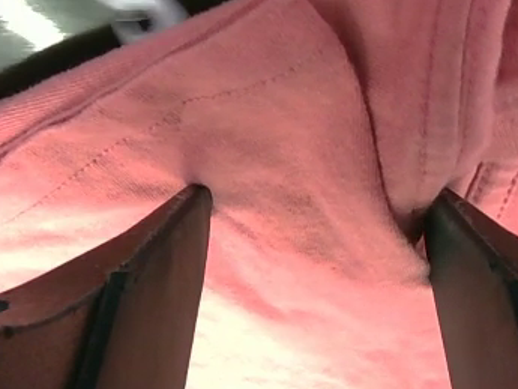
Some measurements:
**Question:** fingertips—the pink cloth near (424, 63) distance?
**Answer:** The fingertips are 5.2 centimetres from the pink cloth near (424, 63).

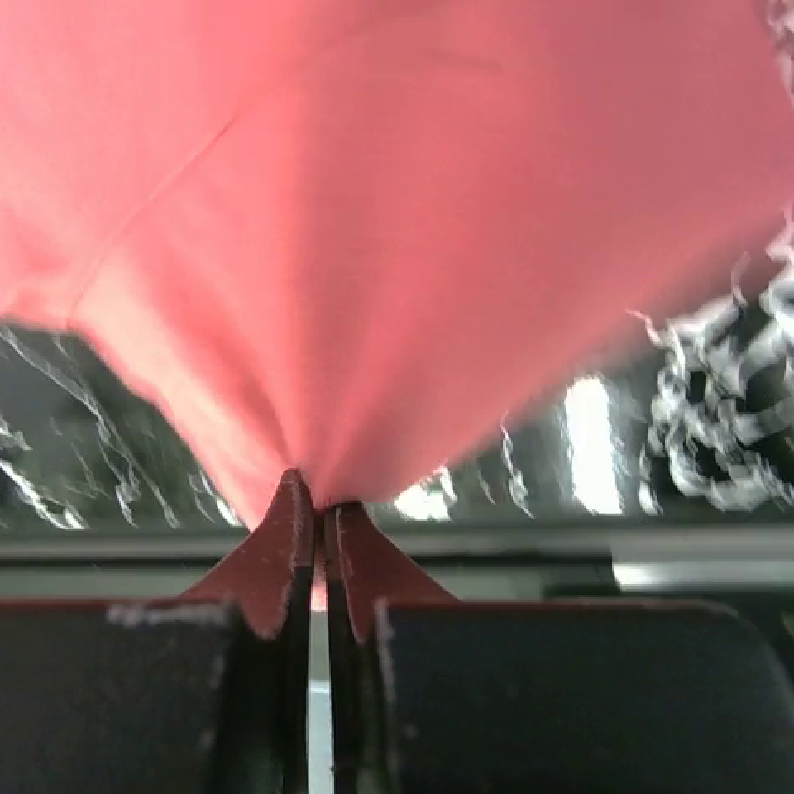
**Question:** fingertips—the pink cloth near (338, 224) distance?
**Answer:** The fingertips are 8.5 centimetres from the pink cloth near (338, 224).

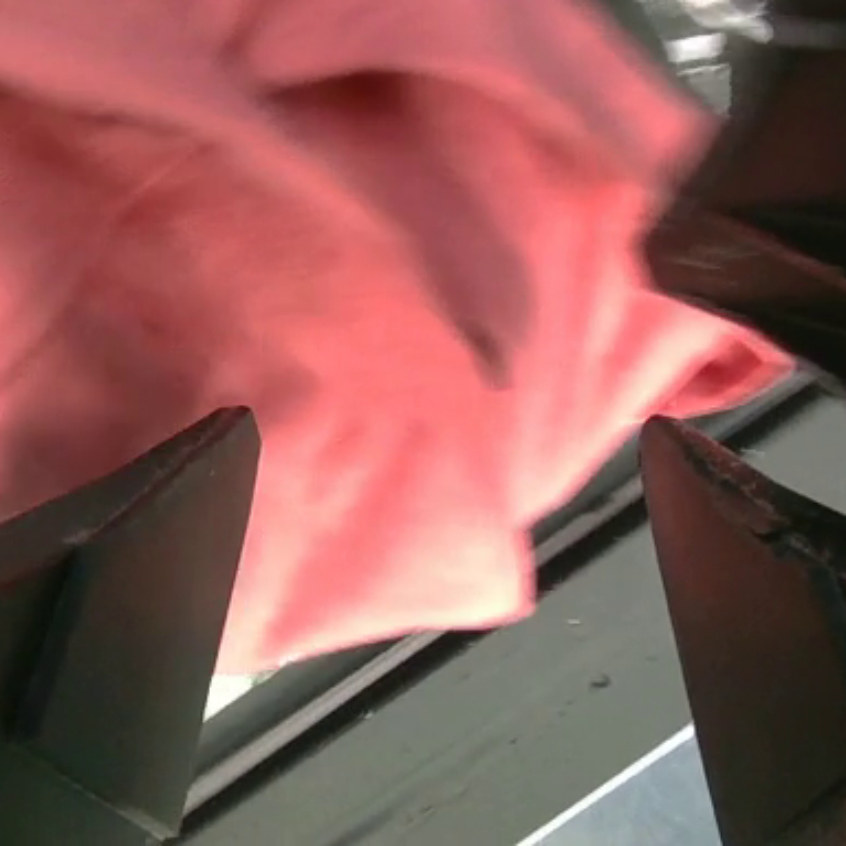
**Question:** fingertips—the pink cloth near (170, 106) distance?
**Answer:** The fingertips are 7.0 centimetres from the pink cloth near (170, 106).

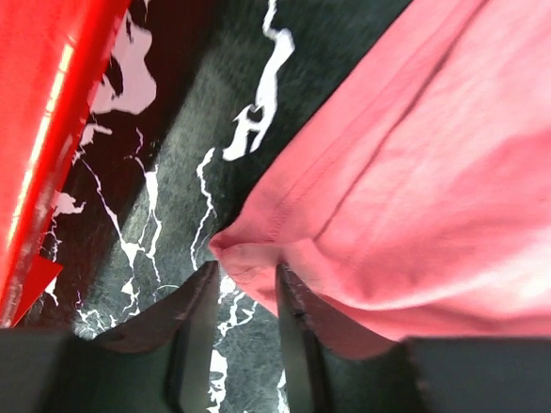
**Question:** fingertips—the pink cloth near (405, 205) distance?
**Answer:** The fingertips are 7.5 centimetres from the pink cloth near (405, 205).

